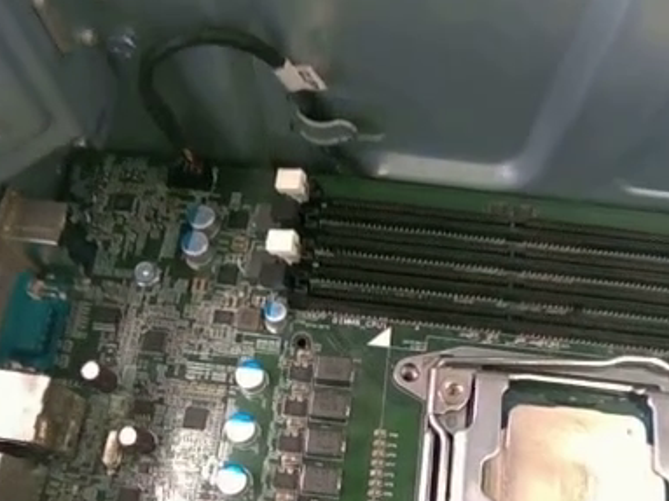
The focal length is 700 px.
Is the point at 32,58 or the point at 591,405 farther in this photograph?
the point at 591,405

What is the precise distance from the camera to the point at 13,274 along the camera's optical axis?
197 millimetres

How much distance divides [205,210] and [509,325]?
0.318ft

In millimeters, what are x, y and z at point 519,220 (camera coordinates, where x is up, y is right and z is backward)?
(9, 58, -216)

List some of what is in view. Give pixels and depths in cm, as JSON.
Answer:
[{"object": "cpu cover", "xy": [456, 461], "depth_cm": 18.3}]

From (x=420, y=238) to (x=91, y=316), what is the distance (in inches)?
3.99

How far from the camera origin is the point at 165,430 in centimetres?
19.2

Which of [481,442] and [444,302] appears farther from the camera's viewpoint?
[444,302]

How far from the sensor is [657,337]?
200 mm

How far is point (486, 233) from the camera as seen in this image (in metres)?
0.21

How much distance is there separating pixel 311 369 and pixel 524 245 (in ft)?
0.25

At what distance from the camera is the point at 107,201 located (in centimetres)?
22.3

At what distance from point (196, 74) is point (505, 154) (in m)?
0.09

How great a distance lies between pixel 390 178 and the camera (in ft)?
0.75

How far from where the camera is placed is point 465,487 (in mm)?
179

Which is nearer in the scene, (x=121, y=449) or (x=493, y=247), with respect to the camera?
(x=121, y=449)

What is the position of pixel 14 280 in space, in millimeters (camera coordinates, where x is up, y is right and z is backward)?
(-9, -90, -198)

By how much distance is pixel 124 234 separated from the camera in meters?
0.22
